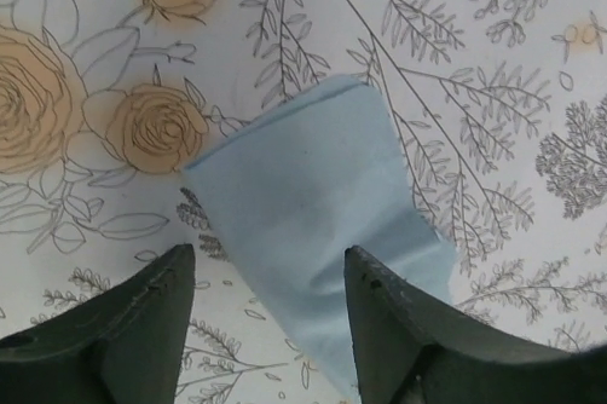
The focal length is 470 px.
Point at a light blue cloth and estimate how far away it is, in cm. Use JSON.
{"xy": [307, 185], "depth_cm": 15.3}
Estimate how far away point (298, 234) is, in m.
0.16
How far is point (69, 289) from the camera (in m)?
0.14
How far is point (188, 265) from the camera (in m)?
0.13
